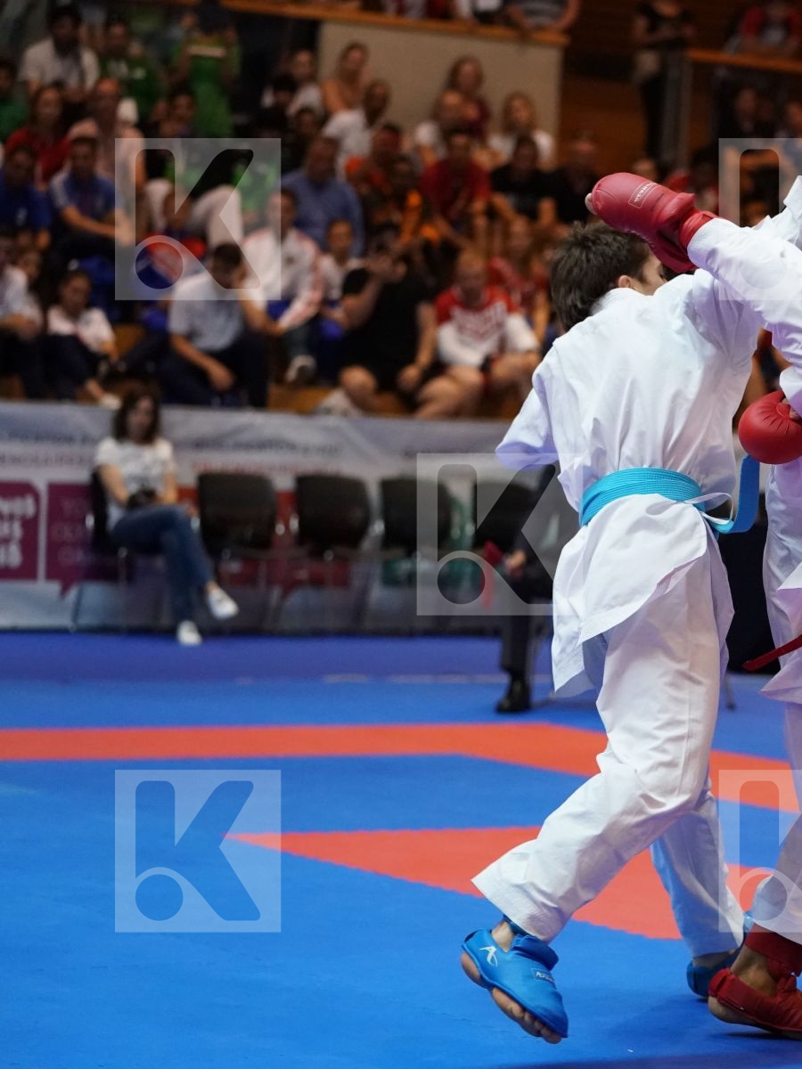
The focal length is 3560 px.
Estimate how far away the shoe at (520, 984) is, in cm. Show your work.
Edges: (461, 945), (568, 1030)
Real size across the view ≈ 24.1 cm
Size in pixels = sqrt((568 - 461)^2 + (1030 - 945)^2) = 137 px
Distance from the camera = focal length * real size / size in pixels = 3560 * 24.1 / 137 = 626.2 cm
